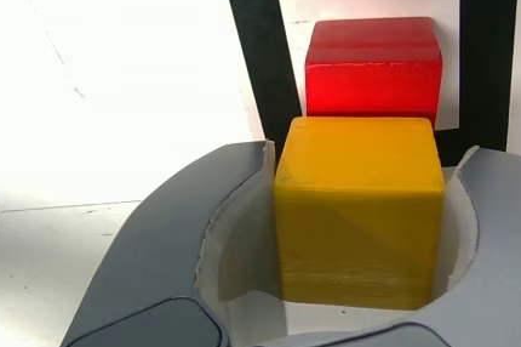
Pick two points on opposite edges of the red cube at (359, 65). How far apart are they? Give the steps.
Real span ≈ 3.9 cm
Endpoints: (306, 61), (441, 72)
Apparent span = √((441 − 306)² + (72 − 61)²) = 135 px
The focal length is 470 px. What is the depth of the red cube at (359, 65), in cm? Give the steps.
Depth = focal length × real span / apparent span = 470 × 3.9 / 135 = 13.6 cm
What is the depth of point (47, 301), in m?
0.304
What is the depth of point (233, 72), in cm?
18.9
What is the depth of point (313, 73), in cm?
14.2
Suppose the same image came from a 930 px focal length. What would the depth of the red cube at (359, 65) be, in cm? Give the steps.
Depth = focal length × real span / apparent span = 930 × 3.9 / 135 = 26.9 cm
